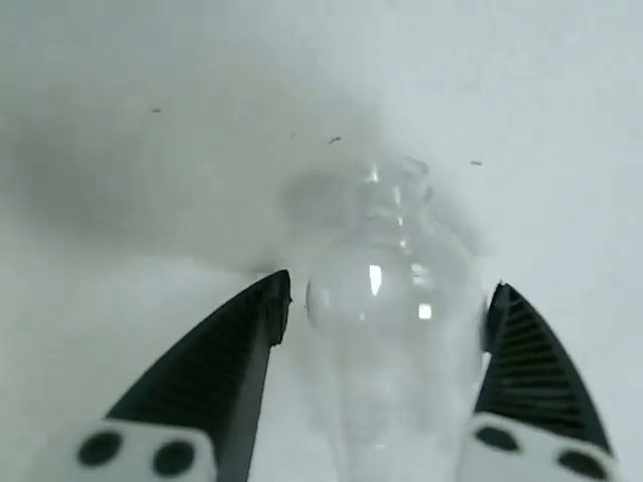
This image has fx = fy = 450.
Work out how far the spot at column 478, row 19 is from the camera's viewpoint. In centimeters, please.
About 11.3 cm.
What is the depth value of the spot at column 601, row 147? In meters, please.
About 0.126 m.
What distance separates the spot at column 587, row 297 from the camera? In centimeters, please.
About 14.3 cm.
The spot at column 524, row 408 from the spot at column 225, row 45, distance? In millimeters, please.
About 104 mm.
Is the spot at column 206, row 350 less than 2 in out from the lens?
No.
